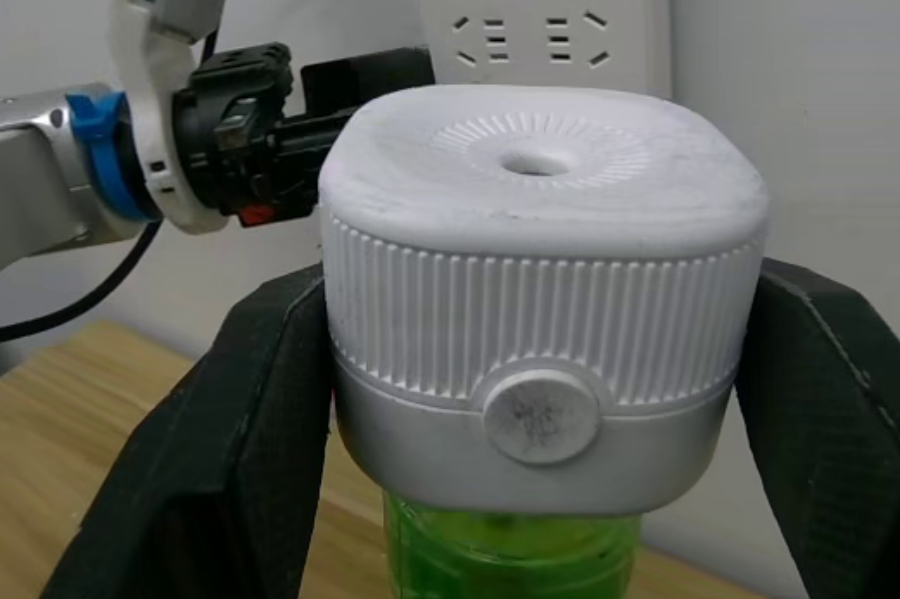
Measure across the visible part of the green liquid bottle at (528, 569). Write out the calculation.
Actual size ≈ 3.7 cm
Opposite edges: (389, 557), (630, 578)
Size in pixels = √((630 - 389)² + (578 - 557)²) = 242 px
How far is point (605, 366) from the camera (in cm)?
7.4
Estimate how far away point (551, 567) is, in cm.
9.1
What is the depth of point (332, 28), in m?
0.313
